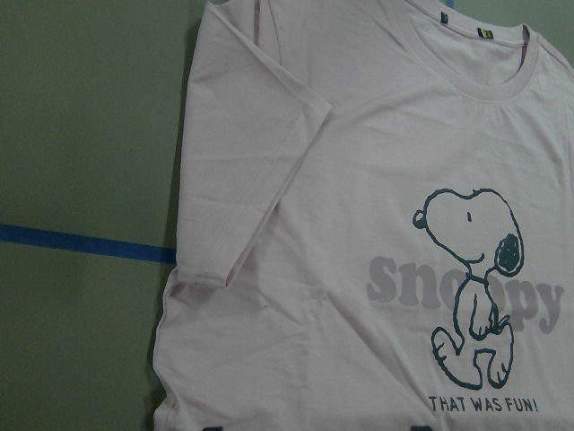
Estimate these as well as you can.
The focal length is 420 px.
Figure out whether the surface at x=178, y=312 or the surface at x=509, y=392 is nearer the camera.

the surface at x=178, y=312

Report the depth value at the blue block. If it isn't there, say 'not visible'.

not visible

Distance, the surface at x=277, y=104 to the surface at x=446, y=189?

0.165 metres

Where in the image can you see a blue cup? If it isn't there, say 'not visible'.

not visible

